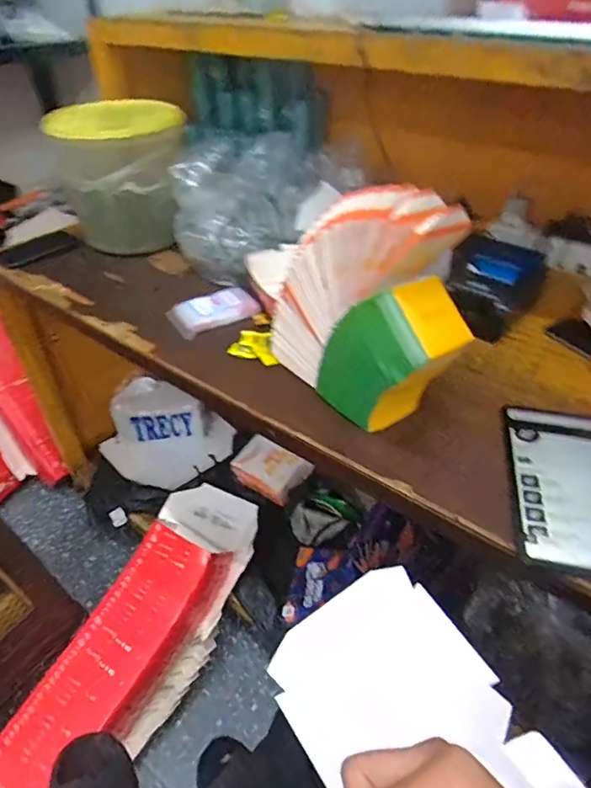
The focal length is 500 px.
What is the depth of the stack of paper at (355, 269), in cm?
64.0
